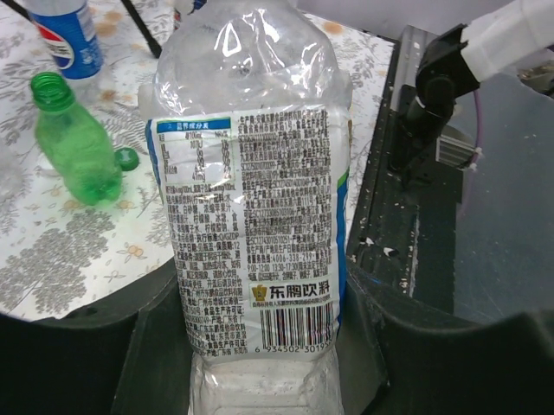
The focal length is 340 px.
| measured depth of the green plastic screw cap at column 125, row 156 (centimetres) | 42.1 |
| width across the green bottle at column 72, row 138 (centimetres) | 5.6 |
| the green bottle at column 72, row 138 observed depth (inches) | 11.9 |
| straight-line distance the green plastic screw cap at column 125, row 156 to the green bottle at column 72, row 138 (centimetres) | 12.0 |
